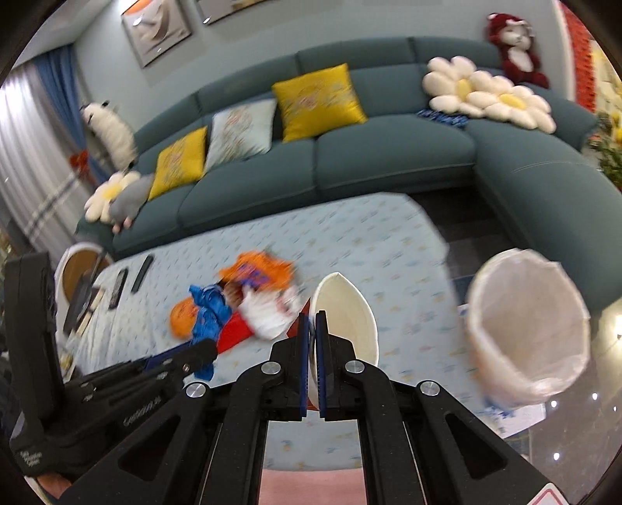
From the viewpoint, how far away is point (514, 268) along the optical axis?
1.049 feet

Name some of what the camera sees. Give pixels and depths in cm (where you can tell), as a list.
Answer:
- blue plastic bag [209,307]: 18.6 cm
- white liner [529,326]
- paper cup [346,307]: 16.4 cm

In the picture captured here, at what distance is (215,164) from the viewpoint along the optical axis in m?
1.189

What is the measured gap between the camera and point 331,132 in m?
1.086

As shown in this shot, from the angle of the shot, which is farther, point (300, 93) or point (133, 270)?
point (300, 93)

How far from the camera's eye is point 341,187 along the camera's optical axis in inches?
35.94

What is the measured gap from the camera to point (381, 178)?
0.876 metres

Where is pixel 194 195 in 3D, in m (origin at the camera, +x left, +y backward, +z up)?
(0.598, -1.093, 0.336)

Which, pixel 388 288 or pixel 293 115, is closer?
pixel 388 288

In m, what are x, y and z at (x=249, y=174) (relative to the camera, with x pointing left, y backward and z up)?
(0.286, -1.019, 0.393)

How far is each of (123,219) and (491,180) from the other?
1884mm

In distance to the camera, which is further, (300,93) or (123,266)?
(300,93)

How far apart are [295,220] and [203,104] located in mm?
1365

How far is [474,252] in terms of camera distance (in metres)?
0.870

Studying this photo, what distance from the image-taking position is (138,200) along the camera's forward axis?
1.199 meters

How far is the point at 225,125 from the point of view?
1.149 m

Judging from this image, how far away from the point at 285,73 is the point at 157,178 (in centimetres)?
103.7

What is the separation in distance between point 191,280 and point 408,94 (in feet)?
4.595
